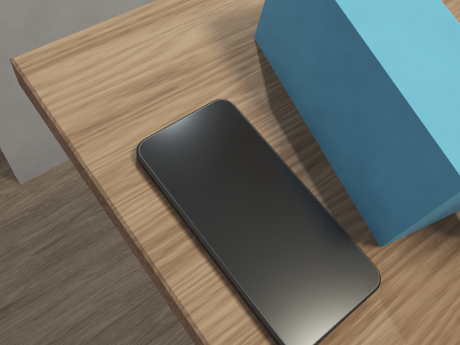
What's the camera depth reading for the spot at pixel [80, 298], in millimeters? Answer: Its depth is about 978 millimetres.
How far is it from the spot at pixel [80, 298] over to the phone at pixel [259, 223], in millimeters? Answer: It's about 816 millimetres.
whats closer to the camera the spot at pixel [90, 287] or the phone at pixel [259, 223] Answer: The phone at pixel [259, 223].
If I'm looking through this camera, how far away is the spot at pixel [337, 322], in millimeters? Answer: Its depth is about 249 millimetres.
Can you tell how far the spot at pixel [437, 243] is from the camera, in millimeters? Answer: It's 289 millimetres away.
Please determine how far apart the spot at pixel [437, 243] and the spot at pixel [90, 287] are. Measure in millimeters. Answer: Somewhere around 842 millimetres.
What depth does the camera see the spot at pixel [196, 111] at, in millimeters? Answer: Estimated at 294 millimetres.
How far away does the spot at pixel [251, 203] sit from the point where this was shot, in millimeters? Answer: Roughly 272 millimetres.
